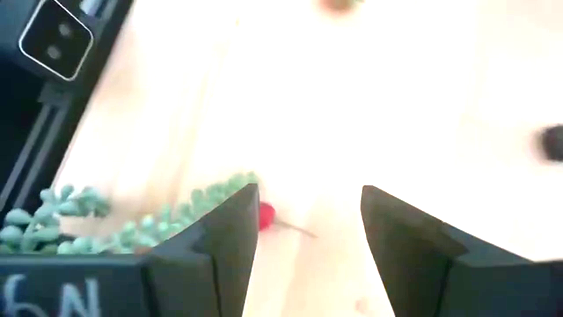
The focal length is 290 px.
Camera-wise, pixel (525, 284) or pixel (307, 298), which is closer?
pixel (525, 284)

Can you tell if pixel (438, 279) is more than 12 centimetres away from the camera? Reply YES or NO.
NO

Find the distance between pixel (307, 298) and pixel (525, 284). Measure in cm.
16.6 centimetres

